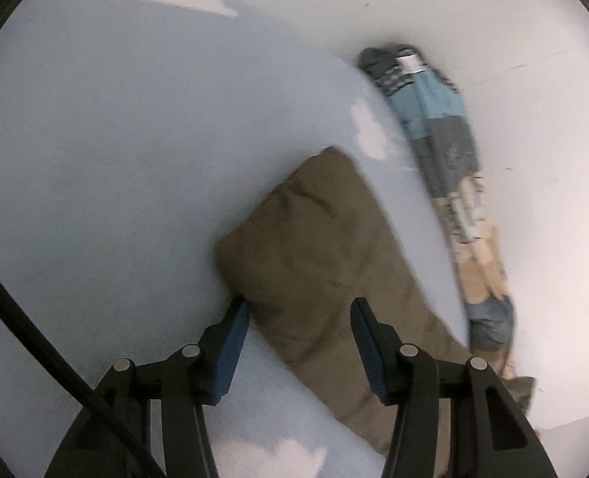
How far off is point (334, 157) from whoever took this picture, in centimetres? About 15.9 centimetres.
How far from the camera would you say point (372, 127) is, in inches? About 13.1 inches.
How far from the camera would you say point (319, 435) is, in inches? About 5.3 inches.
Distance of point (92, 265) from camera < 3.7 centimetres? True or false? False.
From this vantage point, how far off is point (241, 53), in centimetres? About 18.3 centimetres.
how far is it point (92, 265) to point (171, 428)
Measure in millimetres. About 81 millimetres.
